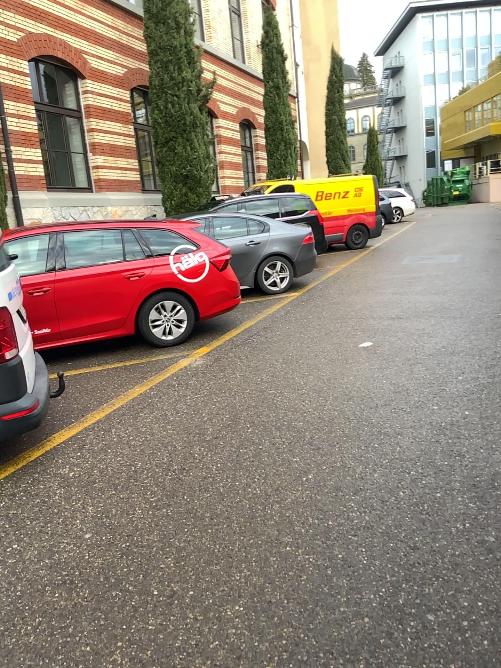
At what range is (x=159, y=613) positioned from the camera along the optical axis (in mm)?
2154

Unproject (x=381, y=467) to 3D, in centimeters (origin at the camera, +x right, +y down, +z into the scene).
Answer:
(74, 79, 313)

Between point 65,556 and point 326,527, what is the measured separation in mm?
1219

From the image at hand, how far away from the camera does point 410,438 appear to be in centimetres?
345

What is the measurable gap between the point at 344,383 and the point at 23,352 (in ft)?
8.03

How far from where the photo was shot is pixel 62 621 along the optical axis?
7.07 feet

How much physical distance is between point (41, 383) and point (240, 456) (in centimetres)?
135

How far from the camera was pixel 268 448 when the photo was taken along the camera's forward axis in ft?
11.4

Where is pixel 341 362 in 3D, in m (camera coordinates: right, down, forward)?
(0.83, 0.32, 4.99)

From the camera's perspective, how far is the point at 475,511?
104 inches

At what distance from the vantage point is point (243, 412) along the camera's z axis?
161 inches

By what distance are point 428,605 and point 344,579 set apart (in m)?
0.33

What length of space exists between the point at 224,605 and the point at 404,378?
275 centimetres

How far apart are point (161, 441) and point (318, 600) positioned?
5.90 feet

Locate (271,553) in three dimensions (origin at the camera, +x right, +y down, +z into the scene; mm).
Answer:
(97, 1003, 2453)

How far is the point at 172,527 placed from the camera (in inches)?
107

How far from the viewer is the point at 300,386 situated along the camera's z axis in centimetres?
453

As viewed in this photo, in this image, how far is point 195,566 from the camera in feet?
7.90
